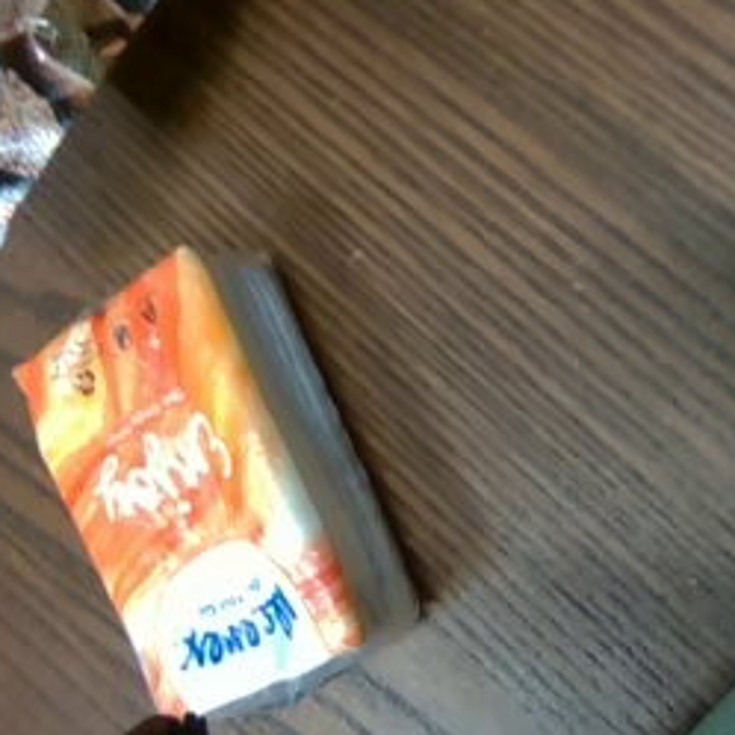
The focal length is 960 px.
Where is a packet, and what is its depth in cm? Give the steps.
Position in the image: (193, 438)
Opposite edges: (124, 290), (307, 690)
Apparent size = √((307 - 124)² + (690 - 290)²) = 440 px
Real size ≈ 7.6 cm
Distance = focal length · real size / apparent size = 960 · 7.6 / 440 = 16.6 cm
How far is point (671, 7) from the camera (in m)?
0.151
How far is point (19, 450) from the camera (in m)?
0.219
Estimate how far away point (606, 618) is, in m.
0.164
